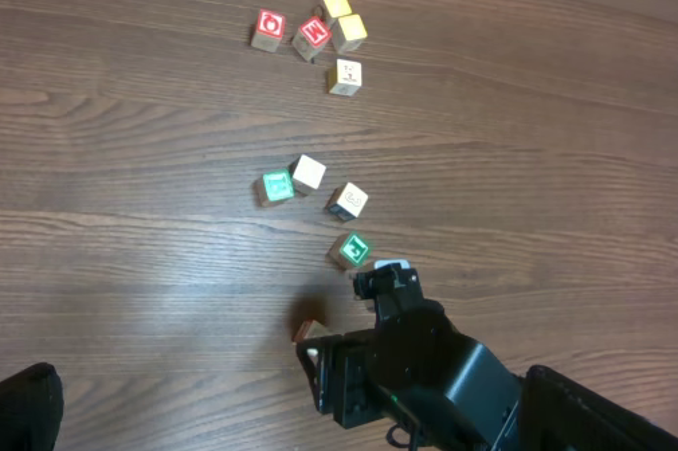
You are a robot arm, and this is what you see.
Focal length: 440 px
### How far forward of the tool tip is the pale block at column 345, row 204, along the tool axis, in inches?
about 14.9 in

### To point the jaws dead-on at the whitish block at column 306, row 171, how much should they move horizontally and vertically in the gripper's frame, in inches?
right: 1.0 in / down: 3.0 in

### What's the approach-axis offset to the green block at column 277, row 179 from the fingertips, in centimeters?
about 37.1 cm

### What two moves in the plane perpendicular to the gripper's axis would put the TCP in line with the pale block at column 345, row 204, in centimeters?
right: 6.8 cm / down: 11.1 cm

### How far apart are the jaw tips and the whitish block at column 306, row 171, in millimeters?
about 394 mm

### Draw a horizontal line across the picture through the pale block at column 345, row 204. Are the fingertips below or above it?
below

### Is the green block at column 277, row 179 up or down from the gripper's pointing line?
down

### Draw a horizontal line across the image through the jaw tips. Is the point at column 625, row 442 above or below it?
below

